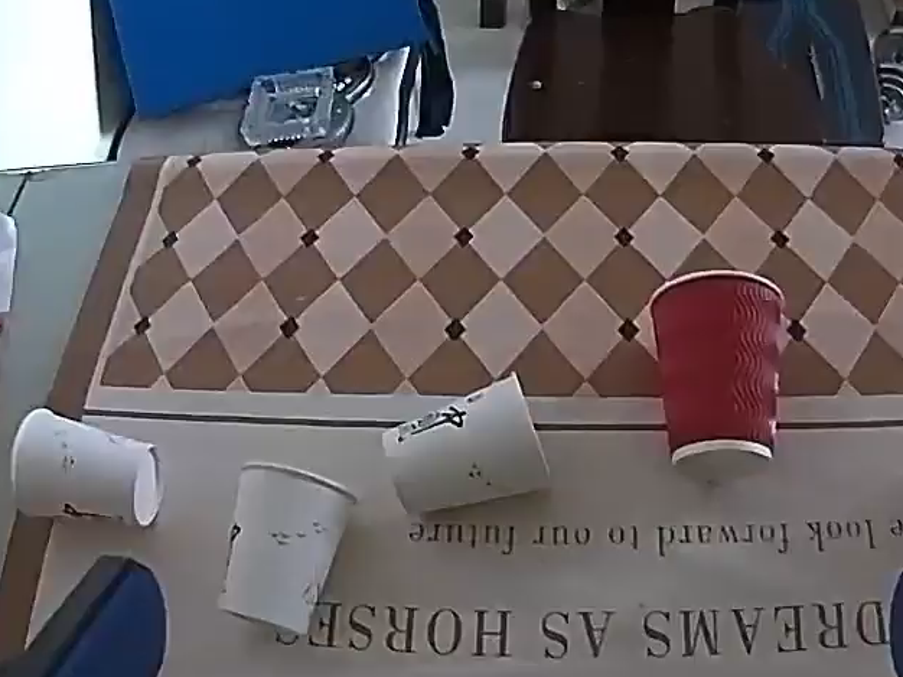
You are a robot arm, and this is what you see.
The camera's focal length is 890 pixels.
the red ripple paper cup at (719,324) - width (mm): 75
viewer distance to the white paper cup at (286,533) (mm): 483
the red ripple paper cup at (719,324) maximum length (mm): 125
